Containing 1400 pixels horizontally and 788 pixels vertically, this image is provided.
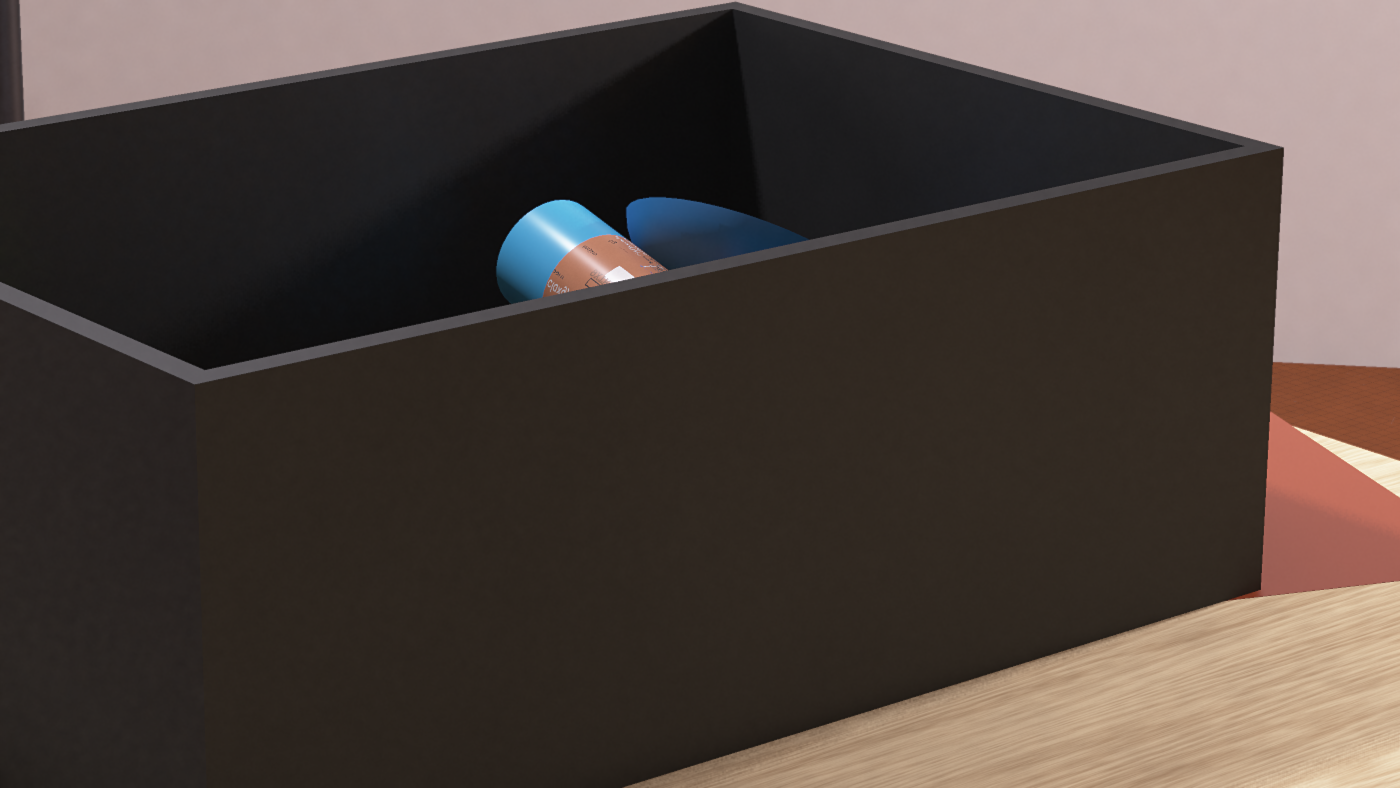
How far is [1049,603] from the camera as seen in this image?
1.908 meters

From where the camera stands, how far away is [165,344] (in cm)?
203.1

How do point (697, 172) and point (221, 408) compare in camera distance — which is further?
point (697, 172)

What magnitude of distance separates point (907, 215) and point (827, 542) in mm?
365

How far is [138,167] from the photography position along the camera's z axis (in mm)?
1996

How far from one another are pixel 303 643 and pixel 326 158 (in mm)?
482

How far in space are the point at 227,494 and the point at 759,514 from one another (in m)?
0.276

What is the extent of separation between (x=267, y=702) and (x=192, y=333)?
1.453 ft

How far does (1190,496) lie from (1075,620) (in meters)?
0.086

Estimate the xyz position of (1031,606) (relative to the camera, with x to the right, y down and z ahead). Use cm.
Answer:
(15.2, 9.7, 190.1)

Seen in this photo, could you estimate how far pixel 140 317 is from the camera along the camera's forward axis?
6.620 ft

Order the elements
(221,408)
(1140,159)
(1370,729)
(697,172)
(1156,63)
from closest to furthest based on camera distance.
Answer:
(221,408) → (1370,729) → (1140,159) → (697,172) → (1156,63)

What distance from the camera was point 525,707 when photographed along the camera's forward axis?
5.637 feet

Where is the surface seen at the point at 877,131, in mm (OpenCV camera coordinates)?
(92, -135, 2139)

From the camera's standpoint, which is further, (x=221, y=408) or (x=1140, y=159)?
(x=1140, y=159)

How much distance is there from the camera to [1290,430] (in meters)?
2.239

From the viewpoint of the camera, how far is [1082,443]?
189.6cm

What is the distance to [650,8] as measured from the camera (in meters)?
5.385

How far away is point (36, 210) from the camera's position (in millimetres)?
1965

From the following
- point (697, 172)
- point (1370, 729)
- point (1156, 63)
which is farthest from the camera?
point (1156, 63)

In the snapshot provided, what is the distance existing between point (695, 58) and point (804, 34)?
0.067 m

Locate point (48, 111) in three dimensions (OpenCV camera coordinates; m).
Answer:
(-0.870, -0.377, 5.540)
